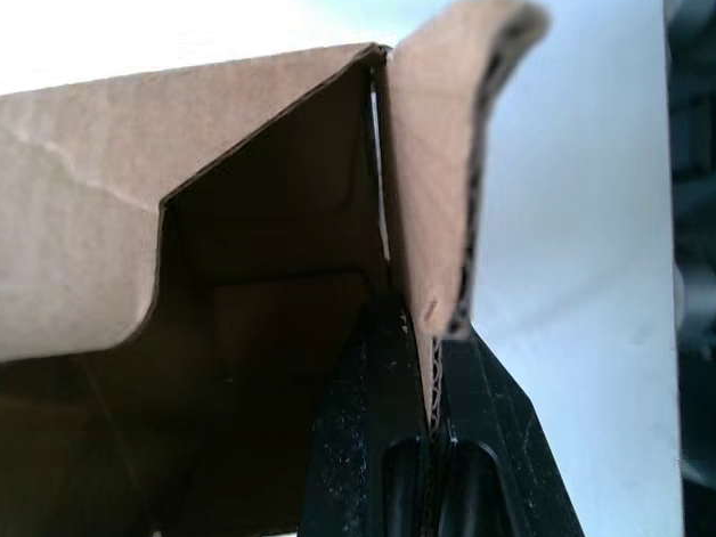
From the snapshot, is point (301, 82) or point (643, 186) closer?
point (301, 82)

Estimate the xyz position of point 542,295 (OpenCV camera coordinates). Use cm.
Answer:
(7.7, 1.1, 18.8)

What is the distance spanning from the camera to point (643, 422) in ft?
0.66

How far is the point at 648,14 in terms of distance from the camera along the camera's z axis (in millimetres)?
190

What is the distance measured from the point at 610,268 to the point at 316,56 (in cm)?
18.1

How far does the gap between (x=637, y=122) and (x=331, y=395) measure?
19.6 cm

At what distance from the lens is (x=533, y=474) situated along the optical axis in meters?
0.06

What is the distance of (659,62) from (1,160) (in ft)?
0.77

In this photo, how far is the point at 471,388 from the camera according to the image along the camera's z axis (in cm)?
6.5

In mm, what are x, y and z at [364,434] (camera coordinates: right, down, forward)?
(1, 22, 61)

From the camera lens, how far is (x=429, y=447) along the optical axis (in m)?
0.06

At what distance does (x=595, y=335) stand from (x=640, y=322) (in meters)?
0.02

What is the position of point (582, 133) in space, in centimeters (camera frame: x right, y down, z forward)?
(9.4, -5.7, 18.7)

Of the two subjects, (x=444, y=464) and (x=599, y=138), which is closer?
(x=444, y=464)

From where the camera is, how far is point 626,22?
0.616ft

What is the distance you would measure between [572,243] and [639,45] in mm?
91

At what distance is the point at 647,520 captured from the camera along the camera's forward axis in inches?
7.93

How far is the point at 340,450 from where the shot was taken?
59 millimetres

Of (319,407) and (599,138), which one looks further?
(599,138)

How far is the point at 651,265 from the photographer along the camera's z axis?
0.20m
